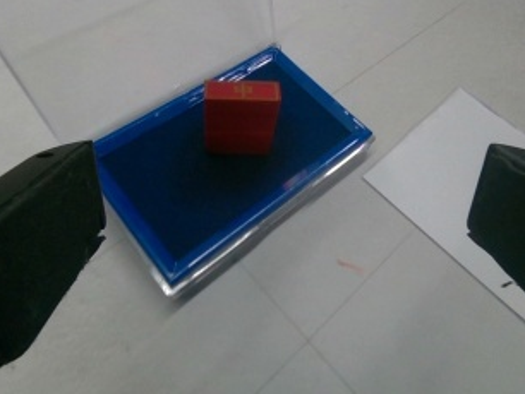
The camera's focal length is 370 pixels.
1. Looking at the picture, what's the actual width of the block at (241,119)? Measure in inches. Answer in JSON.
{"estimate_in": 1.3}
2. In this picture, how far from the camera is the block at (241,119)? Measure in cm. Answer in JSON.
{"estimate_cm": 16.7}
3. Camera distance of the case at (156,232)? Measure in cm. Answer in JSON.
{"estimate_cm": 16.8}
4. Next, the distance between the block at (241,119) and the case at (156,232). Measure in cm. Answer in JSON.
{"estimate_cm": 6.3}
